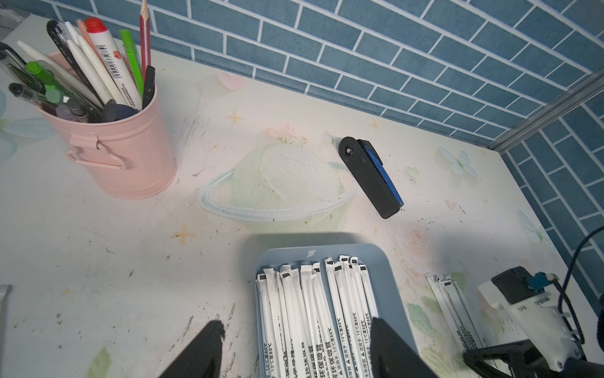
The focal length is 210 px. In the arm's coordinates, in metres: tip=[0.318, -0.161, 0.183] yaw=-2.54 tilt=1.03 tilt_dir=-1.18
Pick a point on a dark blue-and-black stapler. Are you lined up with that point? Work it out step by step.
Dark blue-and-black stapler: at (370, 178)
Going straight down, the gripper lands at: (242, 330)
Error right in the image ≈ 0.196 m
Error up in the image ≈ 0.222 m
Image right, in the arm's axes = (cos(yaw), sin(yaw)) = (cos(-2.54), sin(-2.54)) = (-0.824, -0.566)
Image up, in the arm's axes = (-sin(yaw), cos(yaw)) = (0.566, -0.824)
Move = error right × image right + error up × image up = 0.196 × (-0.824, -0.566) + 0.222 × (0.566, -0.824) = (-0.036, -0.294) m
New position = tip + move = (0.318, -0.161) + (-0.036, -0.294) = (0.282, -0.455) m
Distance to move = √((-0.036)² + (-0.294)²) = 0.296 m
Lined up (within 0.02 m)? 0.296 ≥ 0.02, so no
